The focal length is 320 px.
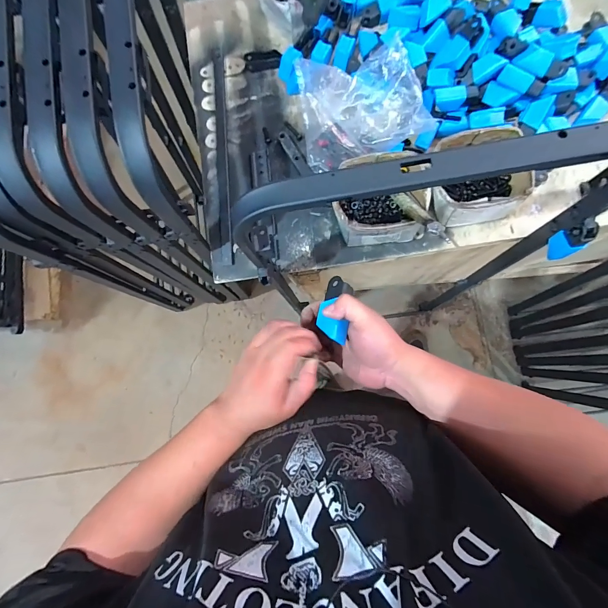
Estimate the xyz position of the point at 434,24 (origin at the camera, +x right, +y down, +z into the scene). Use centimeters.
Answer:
(25.0, -53.7, 62.0)

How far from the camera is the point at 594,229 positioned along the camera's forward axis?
47.6 centimetres

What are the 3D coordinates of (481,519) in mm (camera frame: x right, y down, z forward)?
(118, 144, 215)

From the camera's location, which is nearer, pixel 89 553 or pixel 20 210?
pixel 89 553

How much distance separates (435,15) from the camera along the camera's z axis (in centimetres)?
60.9

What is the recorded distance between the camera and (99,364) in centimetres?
154.8

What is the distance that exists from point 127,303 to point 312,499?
5.079 feet

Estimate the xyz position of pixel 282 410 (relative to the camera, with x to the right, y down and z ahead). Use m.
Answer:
(-0.024, 0.117, 0.355)

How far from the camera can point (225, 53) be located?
0.70 meters

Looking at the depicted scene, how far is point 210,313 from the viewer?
57.60 inches

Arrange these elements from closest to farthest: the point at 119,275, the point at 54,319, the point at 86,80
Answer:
the point at 86,80, the point at 119,275, the point at 54,319

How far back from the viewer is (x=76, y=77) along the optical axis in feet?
1.20

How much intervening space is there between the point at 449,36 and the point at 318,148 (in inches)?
12.52

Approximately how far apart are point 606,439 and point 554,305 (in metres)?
1.05

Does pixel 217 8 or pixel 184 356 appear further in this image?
pixel 184 356

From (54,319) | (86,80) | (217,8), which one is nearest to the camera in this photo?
(86,80)

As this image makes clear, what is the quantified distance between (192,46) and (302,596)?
0.94 meters

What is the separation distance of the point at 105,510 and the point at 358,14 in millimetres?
932

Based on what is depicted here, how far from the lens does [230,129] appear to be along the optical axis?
0.68 meters

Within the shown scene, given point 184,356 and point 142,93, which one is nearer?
point 142,93

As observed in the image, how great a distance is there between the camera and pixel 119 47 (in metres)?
0.36

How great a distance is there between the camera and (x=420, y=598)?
0.586 ft

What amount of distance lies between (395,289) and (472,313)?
0.36 metres
